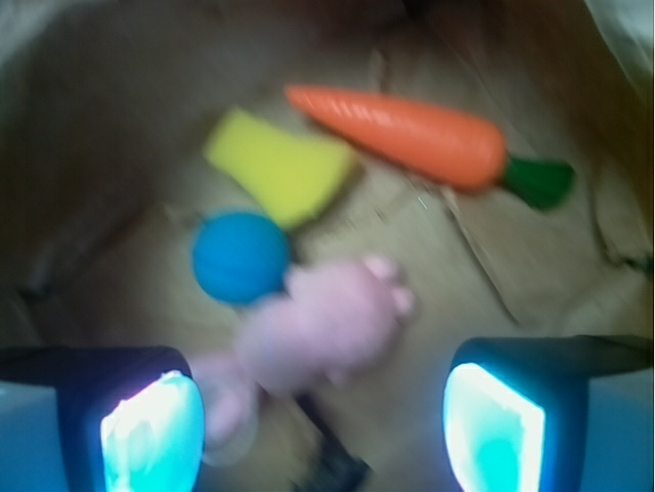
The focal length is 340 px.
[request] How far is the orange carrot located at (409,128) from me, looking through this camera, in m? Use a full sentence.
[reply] The orange carrot located at (409,128) lies at roughly 0.137 m from the camera.
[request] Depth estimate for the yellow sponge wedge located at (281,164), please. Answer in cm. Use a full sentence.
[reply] Along the camera's viewing axis, the yellow sponge wedge located at (281,164) is 14.2 cm out.
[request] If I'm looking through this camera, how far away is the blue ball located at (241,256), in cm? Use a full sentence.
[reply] The blue ball located at (241,256) is at a depth of 13.1 cm.
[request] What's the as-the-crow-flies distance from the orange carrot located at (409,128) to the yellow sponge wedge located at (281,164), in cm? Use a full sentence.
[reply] As the crow flies, the orange carrot located at (409,128) to the yellow sponge wedge located at (281,164) is 5.5 cm.
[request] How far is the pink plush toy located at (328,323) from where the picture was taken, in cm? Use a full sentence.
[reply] From the lens, the pink plush toy located at (328,323) is about 12.5 cm away.
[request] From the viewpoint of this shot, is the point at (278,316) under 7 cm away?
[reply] No
